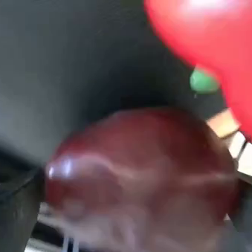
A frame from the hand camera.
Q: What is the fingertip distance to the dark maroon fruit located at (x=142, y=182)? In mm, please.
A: 30
